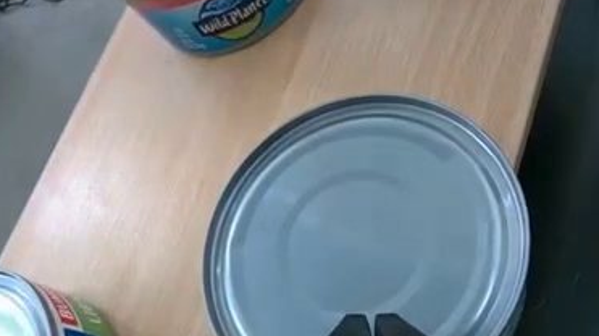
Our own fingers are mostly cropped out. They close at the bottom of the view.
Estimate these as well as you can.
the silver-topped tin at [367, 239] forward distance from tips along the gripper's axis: 3 cm.
